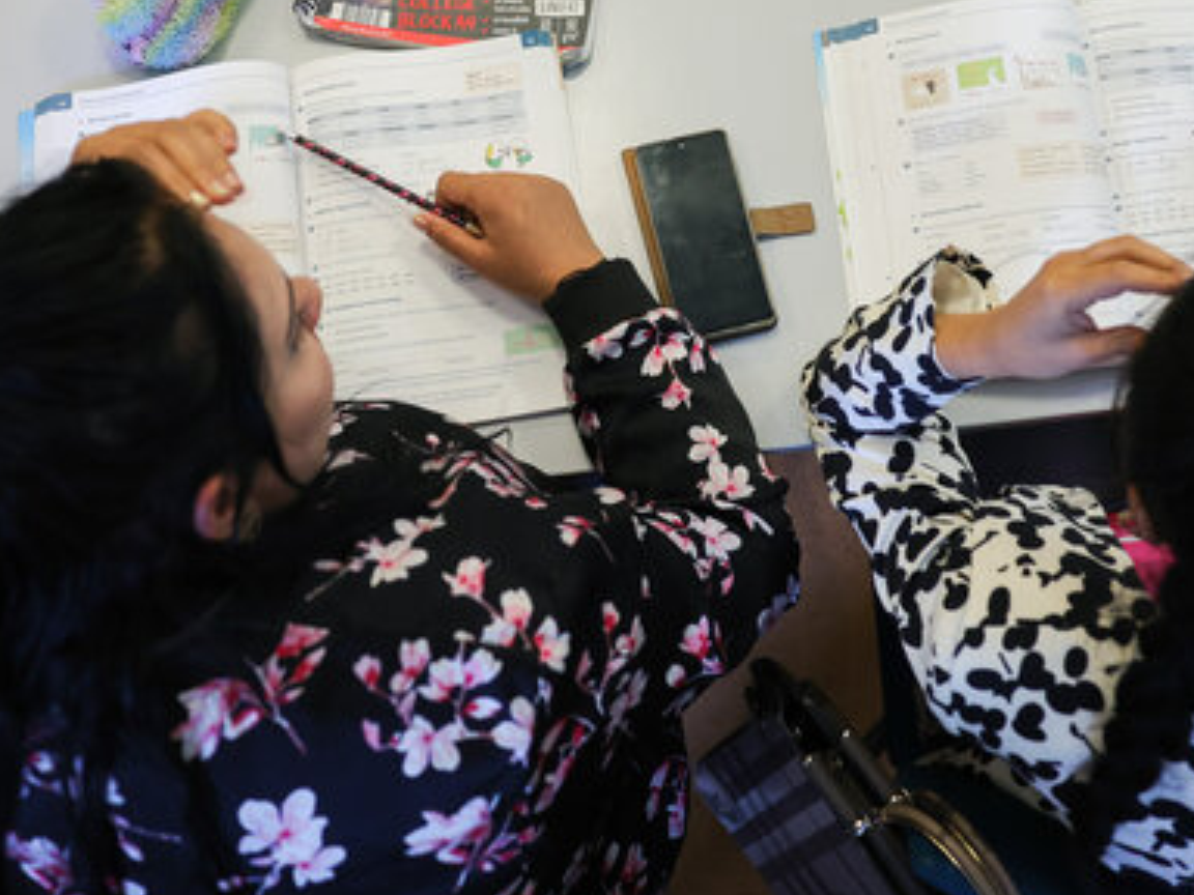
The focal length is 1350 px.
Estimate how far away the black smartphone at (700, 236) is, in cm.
108.6
